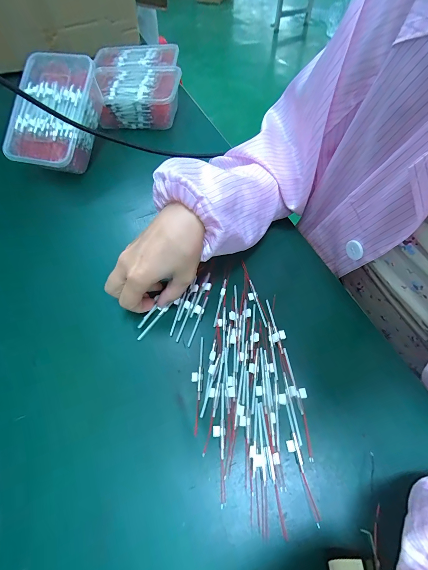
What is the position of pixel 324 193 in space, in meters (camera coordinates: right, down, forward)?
(0.119, -0.099, 0.283)

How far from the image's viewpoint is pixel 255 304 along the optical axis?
293 millimetres

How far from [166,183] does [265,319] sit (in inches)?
6.64

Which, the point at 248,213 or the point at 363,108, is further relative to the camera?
the point at 248,213

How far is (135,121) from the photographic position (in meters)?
0.479

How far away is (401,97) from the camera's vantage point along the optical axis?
0.595ft

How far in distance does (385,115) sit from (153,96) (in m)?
0.387

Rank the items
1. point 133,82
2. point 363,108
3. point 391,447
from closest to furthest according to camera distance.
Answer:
point 363,108 → point 391,447 → point 133,82

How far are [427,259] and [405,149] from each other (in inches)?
3.33

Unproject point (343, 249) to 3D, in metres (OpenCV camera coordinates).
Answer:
(0.135, -0.037, 0.273)

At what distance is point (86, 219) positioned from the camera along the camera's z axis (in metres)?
0.493

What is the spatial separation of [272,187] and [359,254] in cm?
11.5

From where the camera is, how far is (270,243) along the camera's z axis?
344 millimetres

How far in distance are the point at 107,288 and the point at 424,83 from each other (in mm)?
300

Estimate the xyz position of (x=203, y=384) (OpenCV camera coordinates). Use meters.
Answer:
(-0.010, 0.096, 0.251)

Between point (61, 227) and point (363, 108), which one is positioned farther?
point (61, 227)

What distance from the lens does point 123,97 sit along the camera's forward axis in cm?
44.3

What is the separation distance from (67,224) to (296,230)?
0.405 metres

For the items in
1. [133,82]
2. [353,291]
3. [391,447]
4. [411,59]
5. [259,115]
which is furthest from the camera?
[259,115]

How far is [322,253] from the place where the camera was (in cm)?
32.6

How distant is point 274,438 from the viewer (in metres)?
0.225

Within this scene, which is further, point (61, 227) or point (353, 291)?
point (61, 227)

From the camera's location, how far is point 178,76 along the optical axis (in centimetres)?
47.2
